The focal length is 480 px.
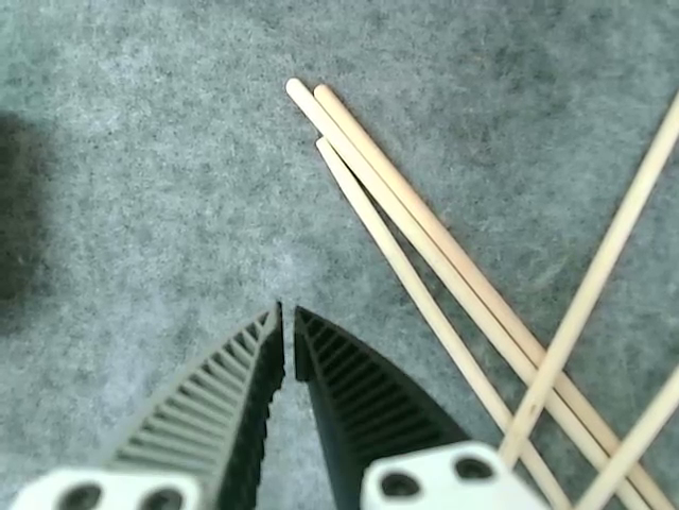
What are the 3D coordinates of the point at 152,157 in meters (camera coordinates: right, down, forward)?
(-0.063, -0.034, 0.161)

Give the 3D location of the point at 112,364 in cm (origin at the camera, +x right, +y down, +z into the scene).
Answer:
(-7.6, 3.5, 16.0)

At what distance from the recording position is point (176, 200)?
0.16m

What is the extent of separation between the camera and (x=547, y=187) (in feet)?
0.49

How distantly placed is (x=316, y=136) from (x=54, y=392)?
123 mm

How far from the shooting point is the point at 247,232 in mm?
158

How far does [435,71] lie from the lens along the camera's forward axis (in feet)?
0.51

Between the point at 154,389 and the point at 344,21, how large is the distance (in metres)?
0.14

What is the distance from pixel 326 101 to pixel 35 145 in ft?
0.33

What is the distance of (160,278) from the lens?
160mm

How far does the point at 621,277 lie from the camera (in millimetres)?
147

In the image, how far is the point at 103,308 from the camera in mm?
161

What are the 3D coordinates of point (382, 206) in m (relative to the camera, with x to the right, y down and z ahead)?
(0.014, -0.017, 0.154)

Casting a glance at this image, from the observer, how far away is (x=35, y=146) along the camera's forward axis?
6.42 inches

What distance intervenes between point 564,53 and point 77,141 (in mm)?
160

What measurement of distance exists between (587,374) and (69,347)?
16.8 centimetres

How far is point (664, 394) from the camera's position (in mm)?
146

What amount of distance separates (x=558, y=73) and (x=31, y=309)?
0.619 feet
